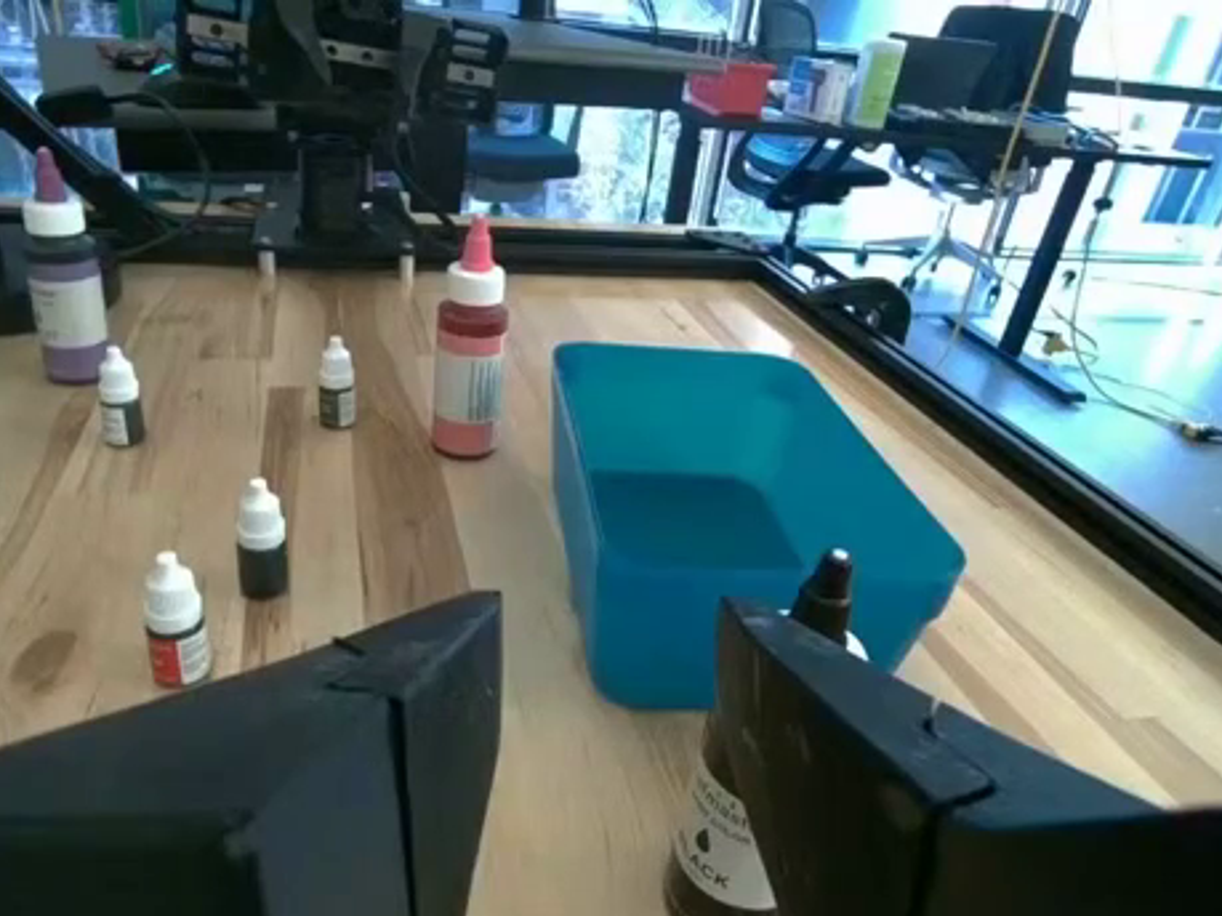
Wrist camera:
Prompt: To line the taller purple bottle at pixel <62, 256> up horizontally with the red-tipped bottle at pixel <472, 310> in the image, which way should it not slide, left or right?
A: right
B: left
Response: B

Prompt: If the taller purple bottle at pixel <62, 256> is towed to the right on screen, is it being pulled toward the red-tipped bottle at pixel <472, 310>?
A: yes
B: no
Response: A

